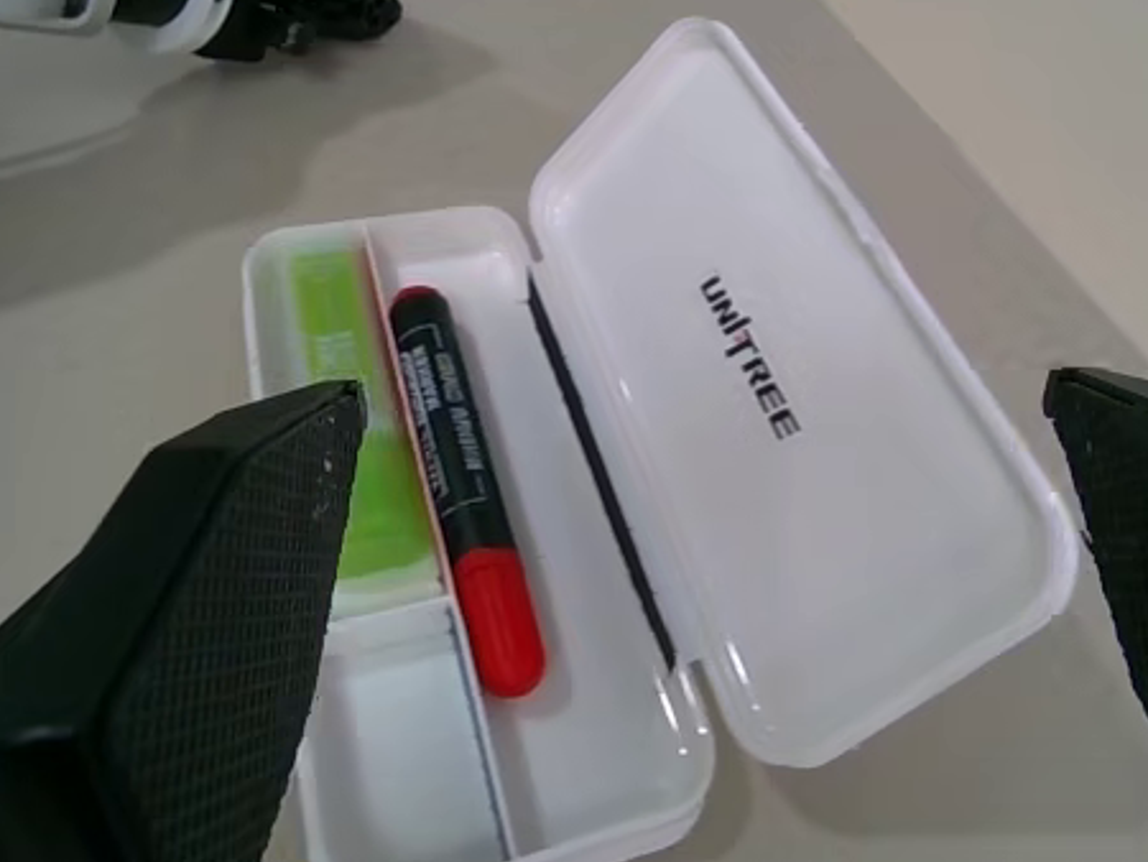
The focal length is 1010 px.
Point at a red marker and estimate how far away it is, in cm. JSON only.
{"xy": [493, 590], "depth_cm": 23.5}
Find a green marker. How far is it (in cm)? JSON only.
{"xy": [383, 544], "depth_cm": 25.0}
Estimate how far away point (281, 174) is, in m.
0.365
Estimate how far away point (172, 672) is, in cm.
6.1
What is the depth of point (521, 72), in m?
0.427
